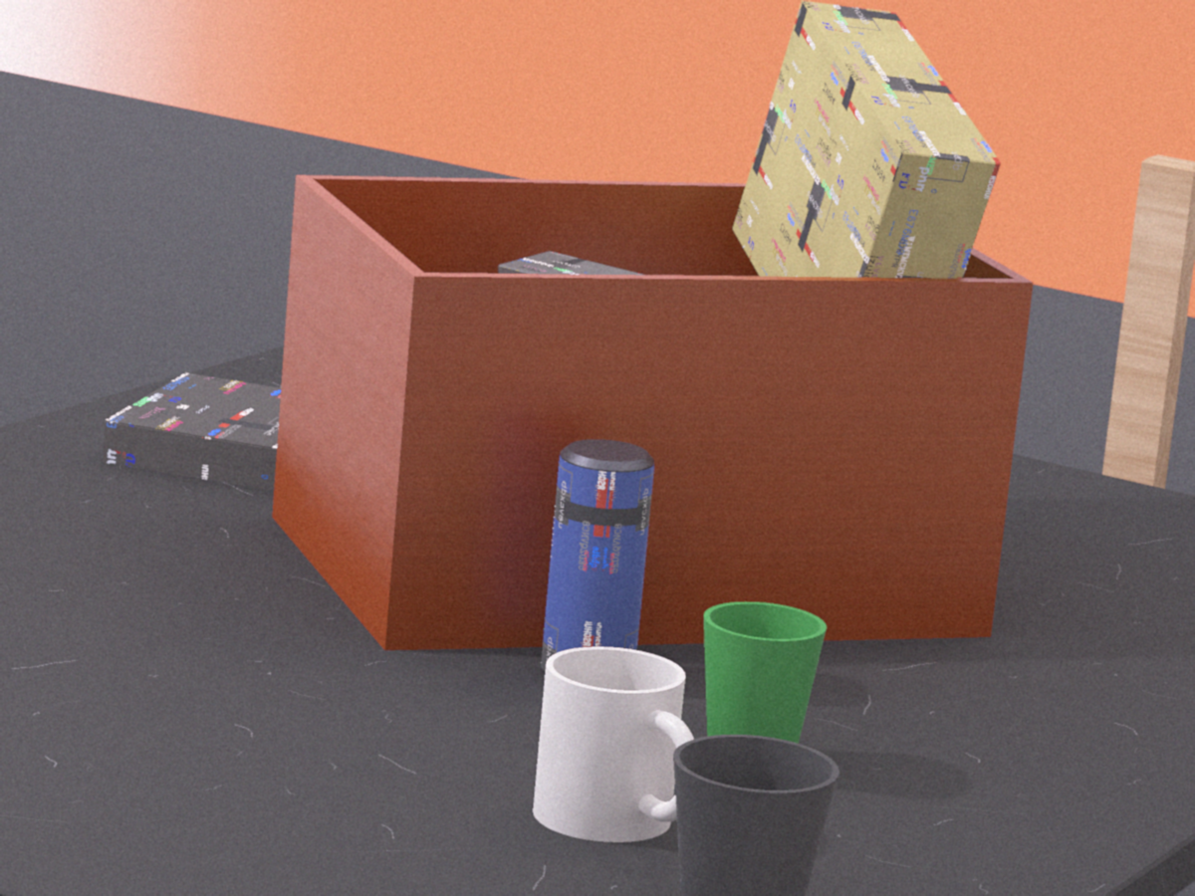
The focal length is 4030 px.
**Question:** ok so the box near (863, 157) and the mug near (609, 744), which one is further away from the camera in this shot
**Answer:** The box.

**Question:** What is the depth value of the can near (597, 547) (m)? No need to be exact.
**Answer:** 2.2 m.

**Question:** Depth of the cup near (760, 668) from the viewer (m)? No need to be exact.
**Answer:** 2.1 m.

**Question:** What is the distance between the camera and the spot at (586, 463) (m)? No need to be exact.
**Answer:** 2.2 m.

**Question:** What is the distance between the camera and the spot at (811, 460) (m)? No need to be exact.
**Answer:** 2.4 m.

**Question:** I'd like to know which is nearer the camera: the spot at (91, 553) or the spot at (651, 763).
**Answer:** The spot at (651, 763).

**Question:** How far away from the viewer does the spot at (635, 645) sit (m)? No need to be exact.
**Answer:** 2.3 m.

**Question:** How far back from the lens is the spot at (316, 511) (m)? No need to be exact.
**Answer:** 2.4 m.

